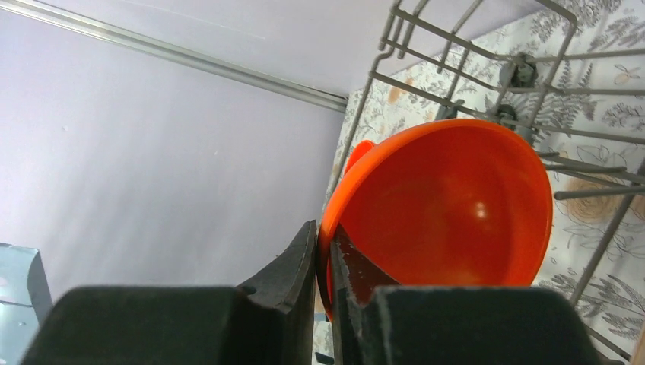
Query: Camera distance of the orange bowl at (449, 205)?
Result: 172 mm from the camera.
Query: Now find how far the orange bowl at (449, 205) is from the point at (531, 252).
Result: Roughly 44 mm.
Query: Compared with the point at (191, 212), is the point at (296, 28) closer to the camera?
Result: Yes
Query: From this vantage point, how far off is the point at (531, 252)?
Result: Looks like 160 mm.
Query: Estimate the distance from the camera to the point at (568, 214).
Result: Around 255 mm.
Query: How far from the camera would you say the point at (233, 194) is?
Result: About 798 mm from the camera.
